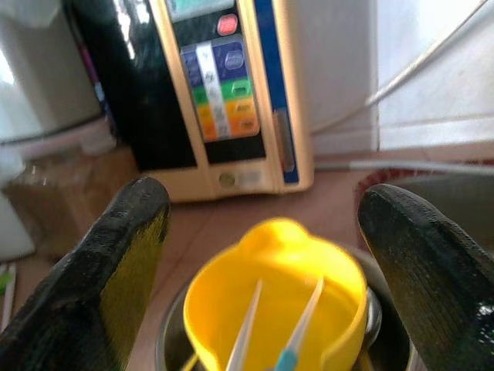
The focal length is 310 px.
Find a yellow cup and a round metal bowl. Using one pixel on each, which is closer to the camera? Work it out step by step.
Yellow cup: at (279, 254), depth ≈ 23.5 cm
Round metal bowl: at (384, 349), depth ≈ 17.7 cm
Comparison: 17.7 < 23.5
Answer: round metal bowl
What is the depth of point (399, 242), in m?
0.079
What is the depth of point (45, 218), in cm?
32.2
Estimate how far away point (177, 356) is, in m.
0.188
